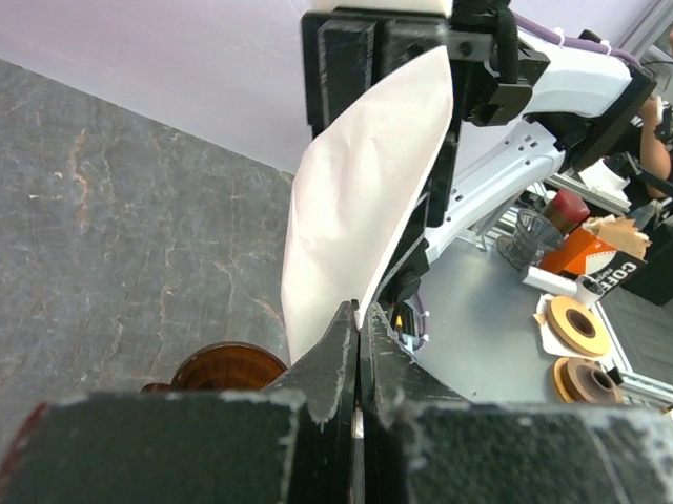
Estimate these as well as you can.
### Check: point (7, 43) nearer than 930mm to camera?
yep

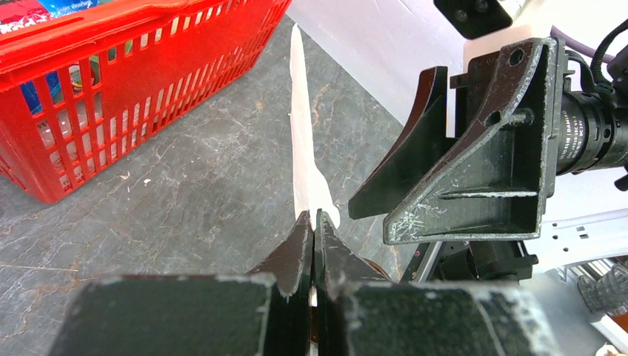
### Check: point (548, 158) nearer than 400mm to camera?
yep

